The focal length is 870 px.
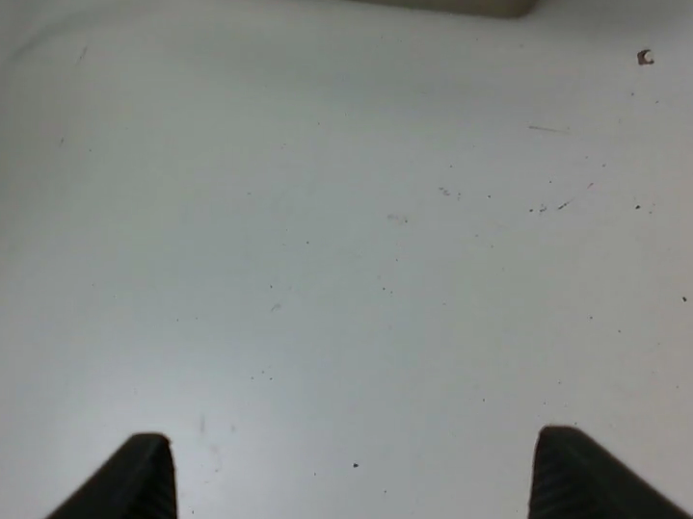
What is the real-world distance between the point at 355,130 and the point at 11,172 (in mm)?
233

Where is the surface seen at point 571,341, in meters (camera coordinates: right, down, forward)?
(0.108, 0.040, 0.426)

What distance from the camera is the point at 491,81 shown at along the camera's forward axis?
1.626 ft

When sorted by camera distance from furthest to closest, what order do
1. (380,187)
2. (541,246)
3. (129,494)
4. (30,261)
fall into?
1. (30,261)
2. (380,187)
3. (541,246)
4. (129,494)

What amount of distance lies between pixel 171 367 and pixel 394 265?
0.446 ft

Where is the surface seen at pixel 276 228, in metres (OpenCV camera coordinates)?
(-0.040, -0.018, 0.497)

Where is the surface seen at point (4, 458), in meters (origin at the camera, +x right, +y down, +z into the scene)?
(-0.192, 0.112, 0.486)

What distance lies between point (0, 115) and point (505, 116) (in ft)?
1.116

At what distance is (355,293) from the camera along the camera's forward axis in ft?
1.533

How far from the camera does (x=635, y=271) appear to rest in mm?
431

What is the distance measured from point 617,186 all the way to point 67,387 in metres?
0.319

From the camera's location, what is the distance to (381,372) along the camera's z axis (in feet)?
1.463

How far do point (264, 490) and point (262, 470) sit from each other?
0.010m

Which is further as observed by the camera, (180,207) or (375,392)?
(180,207)

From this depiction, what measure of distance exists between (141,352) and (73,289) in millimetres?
66

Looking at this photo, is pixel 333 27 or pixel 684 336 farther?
pixel 333 27

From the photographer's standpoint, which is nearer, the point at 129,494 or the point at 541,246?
the point at 129,494

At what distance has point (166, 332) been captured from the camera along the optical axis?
0.490m

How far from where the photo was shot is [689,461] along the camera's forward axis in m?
0.391

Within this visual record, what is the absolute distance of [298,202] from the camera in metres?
0.500

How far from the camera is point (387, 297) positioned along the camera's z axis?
462 mm

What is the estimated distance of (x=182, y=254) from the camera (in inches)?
19.94

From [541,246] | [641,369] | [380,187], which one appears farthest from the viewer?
[380,187]
